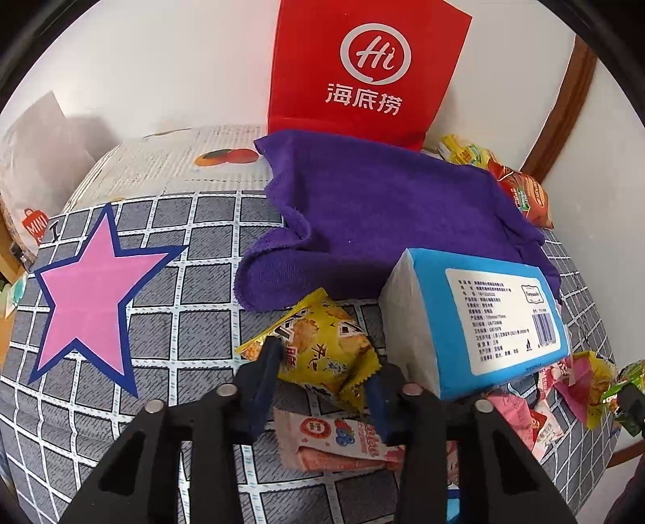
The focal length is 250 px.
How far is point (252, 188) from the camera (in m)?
0.238
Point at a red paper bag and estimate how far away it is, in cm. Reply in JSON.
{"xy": [363, 69], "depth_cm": 20.4}
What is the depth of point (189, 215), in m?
0.197
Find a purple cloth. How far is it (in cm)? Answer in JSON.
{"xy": [354, 202], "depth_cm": 24.0}
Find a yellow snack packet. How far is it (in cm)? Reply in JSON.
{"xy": [330, 357], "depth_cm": 11.0}
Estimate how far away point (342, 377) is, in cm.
10.8
